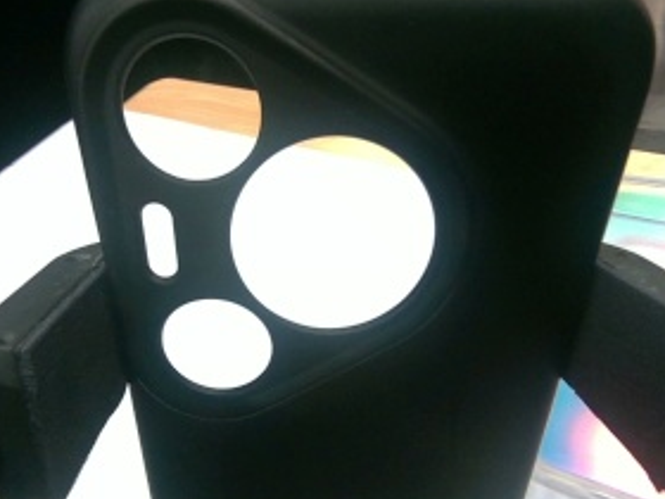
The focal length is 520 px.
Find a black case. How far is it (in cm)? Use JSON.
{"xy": [355, 462], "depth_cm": 9.3}
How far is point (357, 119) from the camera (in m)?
0.07
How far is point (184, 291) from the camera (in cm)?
8.4
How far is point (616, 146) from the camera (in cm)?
7.4
